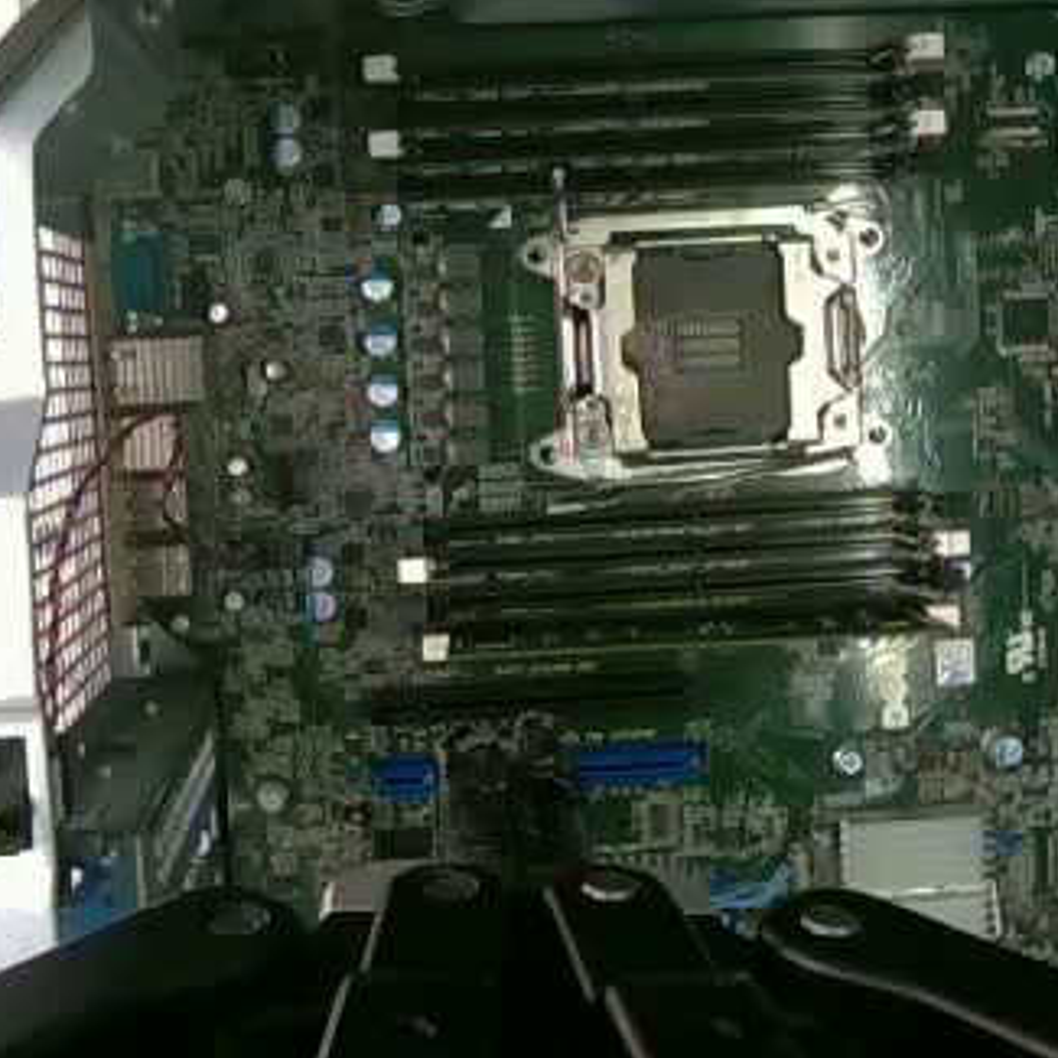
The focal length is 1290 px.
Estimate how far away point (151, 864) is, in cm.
26.0
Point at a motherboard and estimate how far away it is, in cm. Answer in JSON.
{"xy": [649, 434], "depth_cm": 35.7}
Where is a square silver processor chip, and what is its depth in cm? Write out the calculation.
Location: (704, 323)
Edge pixels: (561, 351), (860, 333)
Span in pixels = √((860 − 561)² + (351 − 333)²) = 300 px
Physical span ≈ 8.4 cm
Depth = focal length × physical span / span in pixels = 1290 × 8.4 / 300 = 36.1 cm
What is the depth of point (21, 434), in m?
0.215
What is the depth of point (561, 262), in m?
0.354
